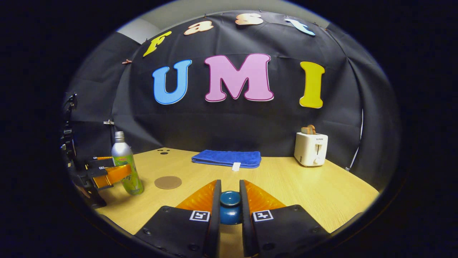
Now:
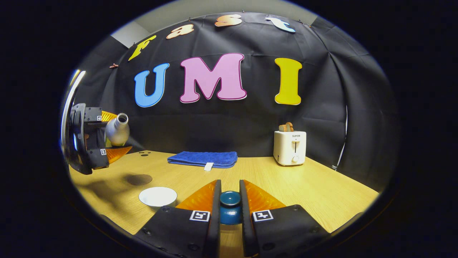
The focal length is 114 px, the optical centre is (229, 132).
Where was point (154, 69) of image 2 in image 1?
[175, 66]
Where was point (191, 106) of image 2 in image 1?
[216, 105]
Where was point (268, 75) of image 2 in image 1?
[294, 77]
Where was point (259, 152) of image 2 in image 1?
[281, 152]
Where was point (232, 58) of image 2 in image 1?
[259, 59]
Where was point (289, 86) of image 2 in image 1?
[313, 89]
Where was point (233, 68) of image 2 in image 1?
[260, 69]
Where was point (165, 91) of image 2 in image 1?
[188, 89]
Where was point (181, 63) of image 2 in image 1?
[206, 61]
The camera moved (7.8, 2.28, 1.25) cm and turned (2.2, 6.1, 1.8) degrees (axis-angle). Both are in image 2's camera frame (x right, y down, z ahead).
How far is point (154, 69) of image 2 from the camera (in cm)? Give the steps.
In image 1: (175, 66)
Lens distortion: too large to triangulate
Depth ≈ 58.5 cm
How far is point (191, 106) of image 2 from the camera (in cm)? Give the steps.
In image 1: (216, 105)
Lens distortion: too large to triangulate
Depth ≈ 64.2 cm
